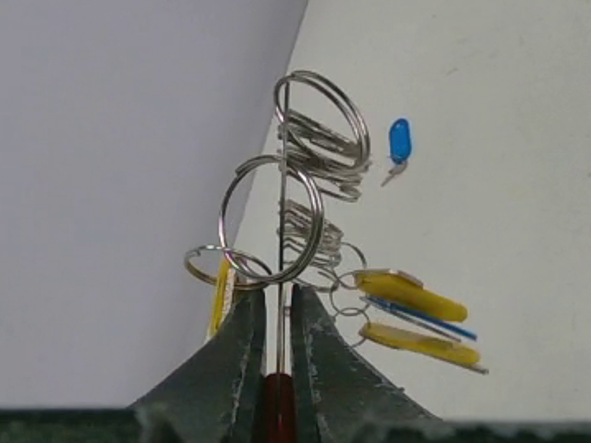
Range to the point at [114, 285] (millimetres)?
Approximately 690 mm.

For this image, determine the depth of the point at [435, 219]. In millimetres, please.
Approximately 503 mm.

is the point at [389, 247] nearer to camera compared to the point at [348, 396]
No.

